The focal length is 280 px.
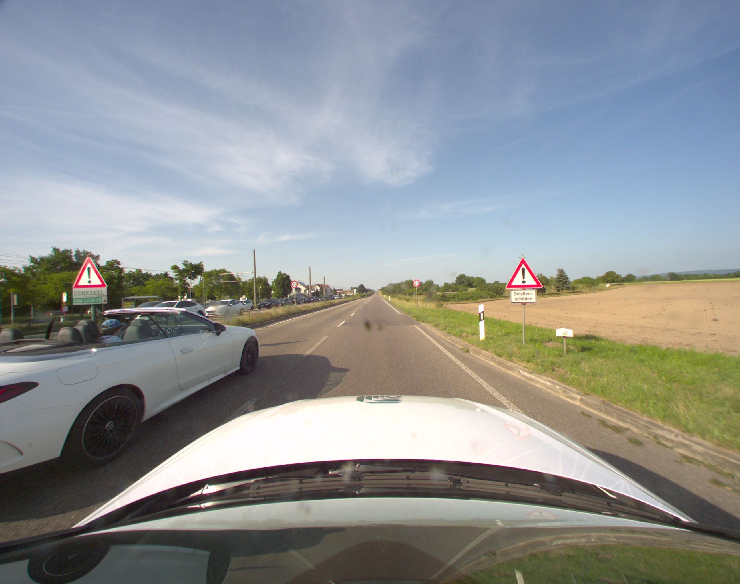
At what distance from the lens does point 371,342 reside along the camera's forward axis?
29.3 feet

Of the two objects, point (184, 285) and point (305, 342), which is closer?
point (305, 342)

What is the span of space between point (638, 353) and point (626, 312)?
2170 centimetres

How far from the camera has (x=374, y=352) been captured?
7347mm

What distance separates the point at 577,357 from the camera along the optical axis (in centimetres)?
525

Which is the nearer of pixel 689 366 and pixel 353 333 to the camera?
pixel 689 366

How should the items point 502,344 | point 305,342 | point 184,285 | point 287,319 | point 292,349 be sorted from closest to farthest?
point 502,344 → point 292,349 → point 305,342 → point 287,319 → point 184,285

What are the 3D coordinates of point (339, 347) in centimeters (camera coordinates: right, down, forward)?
(-106, 165, 813)

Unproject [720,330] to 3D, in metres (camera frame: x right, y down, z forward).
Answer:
(14.57, 1.67, 11.67)

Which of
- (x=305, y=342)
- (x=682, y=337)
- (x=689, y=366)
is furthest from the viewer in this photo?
(x=682, y=337)

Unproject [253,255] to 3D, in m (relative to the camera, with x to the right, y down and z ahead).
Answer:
(-25.11, -7.04, 56.90)

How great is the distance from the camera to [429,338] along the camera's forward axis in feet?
31.1

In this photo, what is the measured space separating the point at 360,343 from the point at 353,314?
12.9 meters

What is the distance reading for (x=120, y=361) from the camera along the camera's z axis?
2758 mm

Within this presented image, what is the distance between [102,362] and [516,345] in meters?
6.95

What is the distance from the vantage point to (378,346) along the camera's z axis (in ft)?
26.8

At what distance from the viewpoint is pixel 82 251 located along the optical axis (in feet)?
233

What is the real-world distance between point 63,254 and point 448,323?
96374mm

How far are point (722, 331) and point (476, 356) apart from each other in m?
12.6

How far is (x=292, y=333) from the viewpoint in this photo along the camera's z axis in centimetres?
1110

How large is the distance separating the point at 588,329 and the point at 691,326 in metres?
5.04

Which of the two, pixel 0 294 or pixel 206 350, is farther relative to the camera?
pixel 0 294

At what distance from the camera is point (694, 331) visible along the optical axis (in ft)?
37.4
